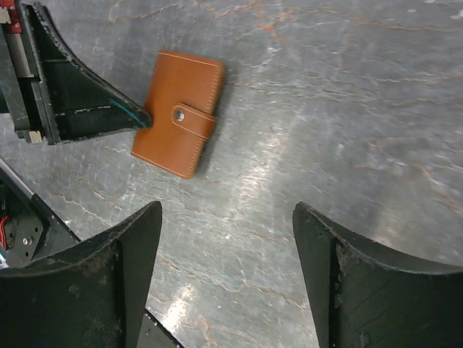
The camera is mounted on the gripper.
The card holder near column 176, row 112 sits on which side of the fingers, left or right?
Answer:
Left, as far as I can tell.
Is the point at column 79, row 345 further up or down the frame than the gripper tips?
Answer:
The point at column 79, row 345 is further down in the frame.
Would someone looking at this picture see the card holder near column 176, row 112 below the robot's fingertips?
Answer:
No.
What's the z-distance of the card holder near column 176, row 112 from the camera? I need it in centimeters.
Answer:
Approximately 25.1 cm.
